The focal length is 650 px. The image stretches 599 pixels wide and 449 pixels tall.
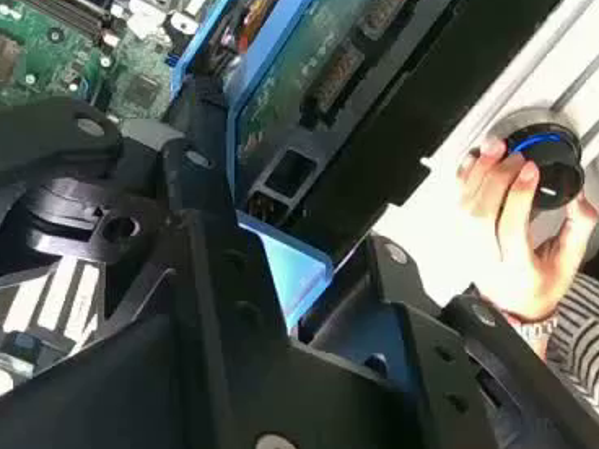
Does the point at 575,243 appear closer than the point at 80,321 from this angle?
No

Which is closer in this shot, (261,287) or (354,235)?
(261,287)

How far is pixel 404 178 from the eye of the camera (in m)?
0.121

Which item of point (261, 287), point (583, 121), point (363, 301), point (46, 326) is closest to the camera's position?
point (261, 287)

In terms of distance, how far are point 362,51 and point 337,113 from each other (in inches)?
0.46

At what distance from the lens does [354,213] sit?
125 millimetres

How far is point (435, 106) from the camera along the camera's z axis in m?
0.114

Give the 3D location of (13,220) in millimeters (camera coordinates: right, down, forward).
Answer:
(-46, -1, 99)

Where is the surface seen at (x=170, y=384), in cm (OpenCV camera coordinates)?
(-1.5, 1.8, 7.4)

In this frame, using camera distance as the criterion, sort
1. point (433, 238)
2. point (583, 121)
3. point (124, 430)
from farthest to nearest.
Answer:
point (433, 238), point (583, 121), point (124, 430)

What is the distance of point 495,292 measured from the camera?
54.6cm

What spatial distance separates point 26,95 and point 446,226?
0.357m

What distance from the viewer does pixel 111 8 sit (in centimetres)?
40.7

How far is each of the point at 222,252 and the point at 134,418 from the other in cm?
2.8

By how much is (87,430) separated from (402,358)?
0.047 meters

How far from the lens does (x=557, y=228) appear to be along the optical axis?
536 mm

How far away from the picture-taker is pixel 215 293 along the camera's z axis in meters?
0.081

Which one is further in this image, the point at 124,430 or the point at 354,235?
the point at 354,235

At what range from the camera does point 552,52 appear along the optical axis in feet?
1.598

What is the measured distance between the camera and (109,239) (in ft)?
0.349

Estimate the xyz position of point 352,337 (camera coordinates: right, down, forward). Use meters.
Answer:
(0.009, 0.019, 0.115)

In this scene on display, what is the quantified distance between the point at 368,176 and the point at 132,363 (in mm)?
62
